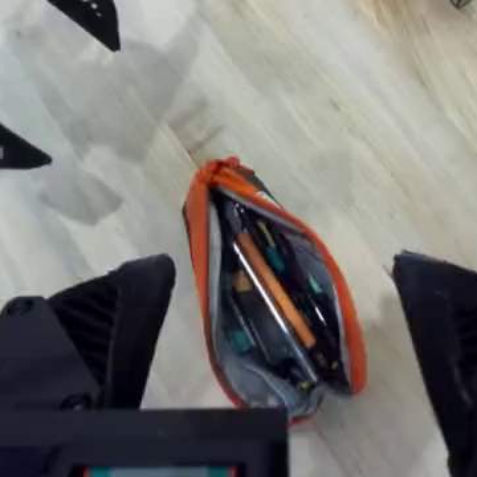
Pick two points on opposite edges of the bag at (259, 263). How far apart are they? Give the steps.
Physical span: about 21.6 cm
Edges: (228, 159), (307, 417)
Span in pixels = sqrt((307 - 228)^2 + (417 - 159)^2) = 270 px
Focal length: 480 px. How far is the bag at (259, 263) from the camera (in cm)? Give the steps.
Distance = focal length * physical span / span in pixels = 480 * 21.6 / 270 = 38.4 cm
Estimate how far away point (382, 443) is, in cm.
42.2
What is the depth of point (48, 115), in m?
0.49
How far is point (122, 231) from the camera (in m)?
0.46
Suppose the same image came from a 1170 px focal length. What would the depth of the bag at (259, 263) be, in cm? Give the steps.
Distance = focal length * physical span / span in pixels = 1170 * 21.6 / 270 = 93.6 cm
